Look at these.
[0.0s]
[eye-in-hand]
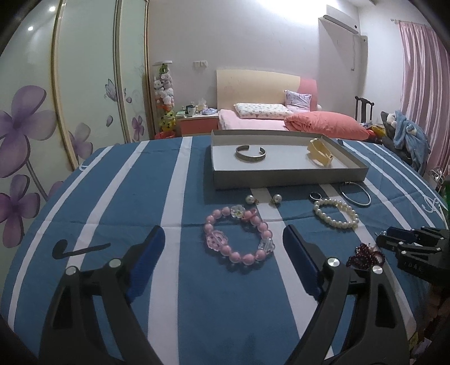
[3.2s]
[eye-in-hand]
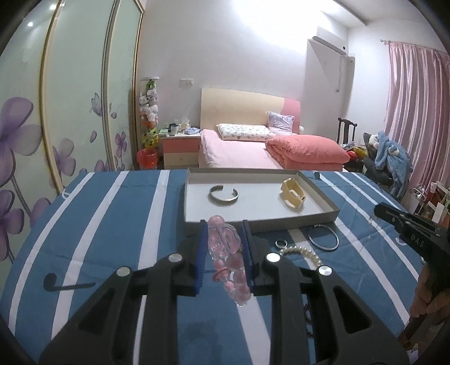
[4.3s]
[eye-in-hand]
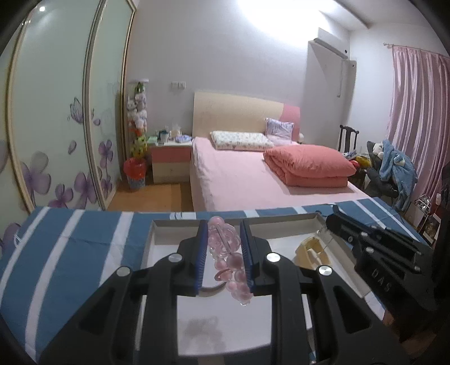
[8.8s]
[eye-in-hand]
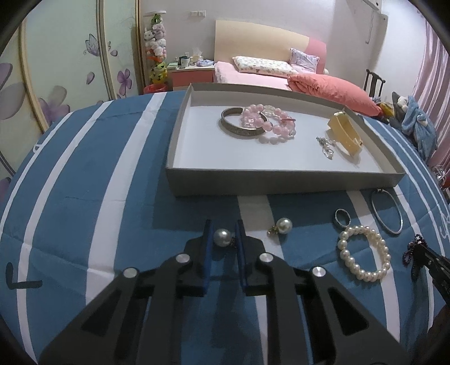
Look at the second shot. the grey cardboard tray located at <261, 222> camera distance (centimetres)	28
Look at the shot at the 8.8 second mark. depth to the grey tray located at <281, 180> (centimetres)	14
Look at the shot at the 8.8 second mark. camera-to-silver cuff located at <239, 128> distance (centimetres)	21
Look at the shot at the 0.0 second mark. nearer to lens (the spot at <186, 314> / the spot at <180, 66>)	spot at <186, 314>
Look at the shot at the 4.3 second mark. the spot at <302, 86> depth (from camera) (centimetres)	205
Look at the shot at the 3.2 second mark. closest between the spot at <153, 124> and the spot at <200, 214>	spot at <200, 214>
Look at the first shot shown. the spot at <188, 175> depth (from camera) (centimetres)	31
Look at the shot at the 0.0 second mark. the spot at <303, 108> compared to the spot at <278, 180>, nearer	spot at <278, 180>
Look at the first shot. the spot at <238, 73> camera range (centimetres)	187
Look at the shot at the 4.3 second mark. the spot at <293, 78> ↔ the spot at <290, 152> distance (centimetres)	154
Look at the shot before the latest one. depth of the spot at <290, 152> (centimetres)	122
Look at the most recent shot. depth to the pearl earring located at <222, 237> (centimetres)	12
